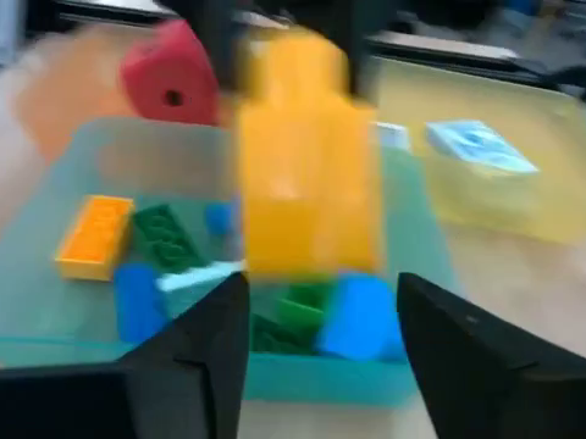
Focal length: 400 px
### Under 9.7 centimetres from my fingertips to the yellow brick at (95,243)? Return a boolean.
False

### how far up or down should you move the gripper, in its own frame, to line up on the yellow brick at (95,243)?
Down 4.9 centimetres

